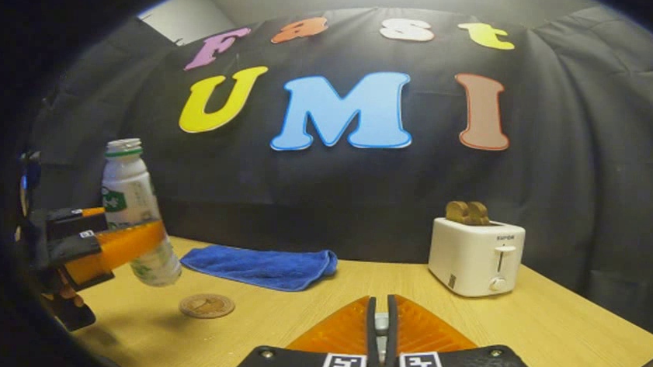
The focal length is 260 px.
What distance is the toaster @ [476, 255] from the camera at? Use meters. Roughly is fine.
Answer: 0.32 meters
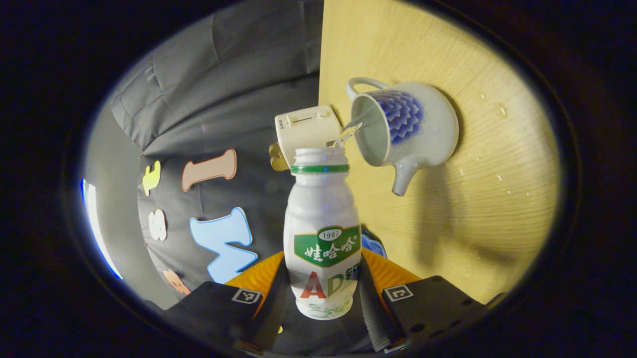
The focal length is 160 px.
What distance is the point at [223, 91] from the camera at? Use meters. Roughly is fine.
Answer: 0.49 meters
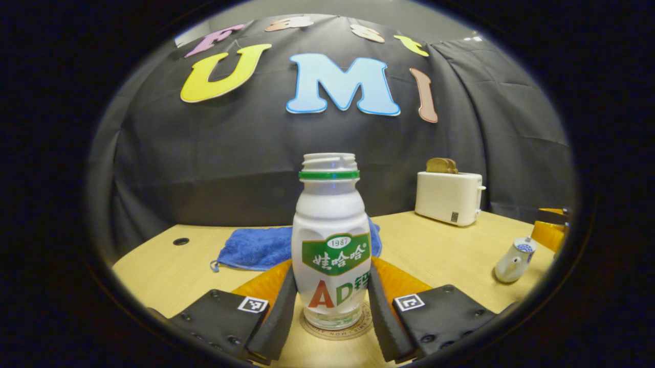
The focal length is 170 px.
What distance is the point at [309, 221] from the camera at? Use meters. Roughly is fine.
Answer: 0.09 meters
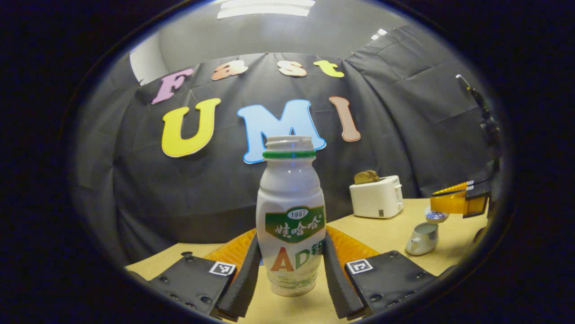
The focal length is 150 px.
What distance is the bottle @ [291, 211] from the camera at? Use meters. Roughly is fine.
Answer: 0.09 meters
